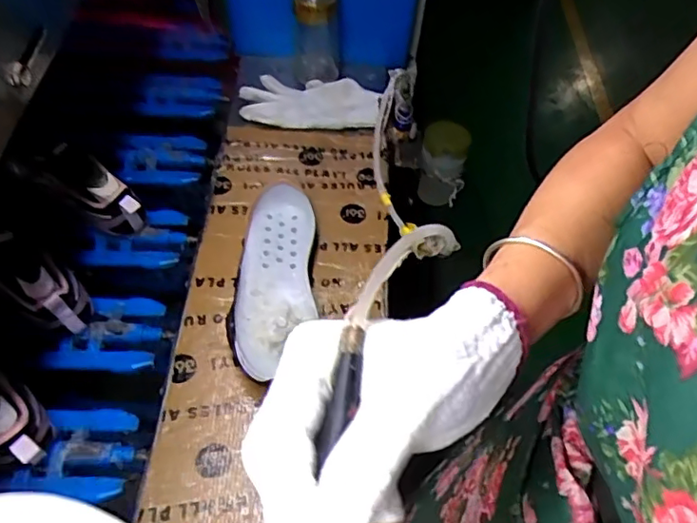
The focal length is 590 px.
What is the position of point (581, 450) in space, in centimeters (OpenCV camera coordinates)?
(13.0, 10.6, 32.3)

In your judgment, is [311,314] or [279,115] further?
[279,115]

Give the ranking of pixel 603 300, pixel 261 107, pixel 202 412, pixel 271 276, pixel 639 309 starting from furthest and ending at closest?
pixel 261 107 > pixel 271 276 > pixel 202 412 > pixel 603 300 > pixel 639 309

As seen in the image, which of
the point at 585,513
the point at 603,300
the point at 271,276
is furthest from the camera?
the point at 271,276

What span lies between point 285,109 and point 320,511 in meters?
0.68

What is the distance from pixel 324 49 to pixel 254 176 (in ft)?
0.81

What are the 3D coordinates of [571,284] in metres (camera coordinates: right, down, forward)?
(0.124, 0.013, 0.321)

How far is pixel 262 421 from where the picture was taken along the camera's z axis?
25.7 cm

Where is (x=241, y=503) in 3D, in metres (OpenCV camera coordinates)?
(-0.099, 0.224, 0.552)

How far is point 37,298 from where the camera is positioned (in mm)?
591

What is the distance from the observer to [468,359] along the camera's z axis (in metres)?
0.26

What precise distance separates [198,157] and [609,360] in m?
0.69

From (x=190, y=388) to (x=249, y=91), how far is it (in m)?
0.43

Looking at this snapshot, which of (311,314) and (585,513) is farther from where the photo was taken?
(311,314)

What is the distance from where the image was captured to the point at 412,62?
93.3 centimetres

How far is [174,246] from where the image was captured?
0.76 metres

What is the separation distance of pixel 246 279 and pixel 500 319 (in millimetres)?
436

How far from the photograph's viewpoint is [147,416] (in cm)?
79.8

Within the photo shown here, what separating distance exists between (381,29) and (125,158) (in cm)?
45.6

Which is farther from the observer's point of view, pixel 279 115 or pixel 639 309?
pixel 279 115

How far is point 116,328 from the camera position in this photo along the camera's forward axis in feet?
2.16

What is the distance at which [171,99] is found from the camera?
34.45 inches

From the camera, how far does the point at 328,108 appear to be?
2.758 ft
